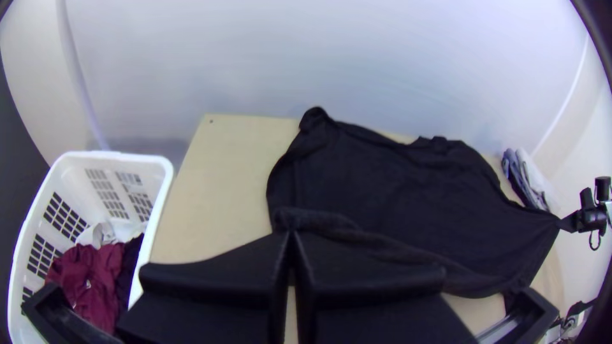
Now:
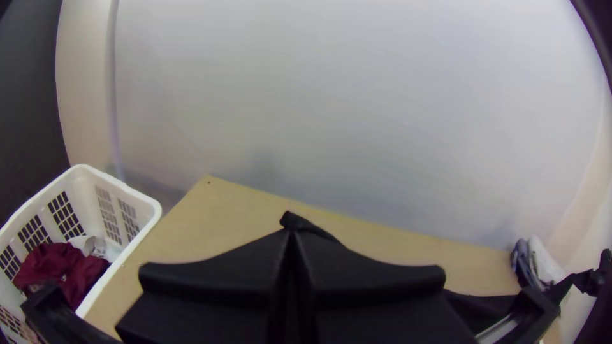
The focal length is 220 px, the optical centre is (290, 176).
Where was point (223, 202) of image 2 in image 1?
[235, 137]
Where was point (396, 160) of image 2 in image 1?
[395, 73]
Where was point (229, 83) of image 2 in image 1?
[216, 15]
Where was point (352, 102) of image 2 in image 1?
[351, 20]
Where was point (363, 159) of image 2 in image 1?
[365, 74]
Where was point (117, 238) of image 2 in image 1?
[123, 214]
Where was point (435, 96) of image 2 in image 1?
[430, 16]
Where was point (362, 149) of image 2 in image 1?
[363, 64]
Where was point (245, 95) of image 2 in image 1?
[236, 24]
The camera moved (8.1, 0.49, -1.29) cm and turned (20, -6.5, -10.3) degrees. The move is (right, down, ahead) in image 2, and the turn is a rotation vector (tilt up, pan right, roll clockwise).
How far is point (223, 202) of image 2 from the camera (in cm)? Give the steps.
Match in image 1: (235, 137)
Lens distortion: small
Corrected for the turn = (235, 137) rotated by (-20, 6.5, 10.3) degrees = (262, 207)
Disparity in x = 262 − 223 = 39 px
Pixels from centre = 262 − 290 = -28 px
Depth = (focal length × move right − pixels from centre × move ahead) / disparity = (220 × 8.1 − (-28) × (-1.29)) / 39 = (1782 − 36.12) / 39 = 1745.88 / 39 = 44.8 cm
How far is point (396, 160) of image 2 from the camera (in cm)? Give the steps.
Match in image 1: (395, 73)
Lens distortion: too large to triangulate
Depth by eye ≈ 46.7 cm
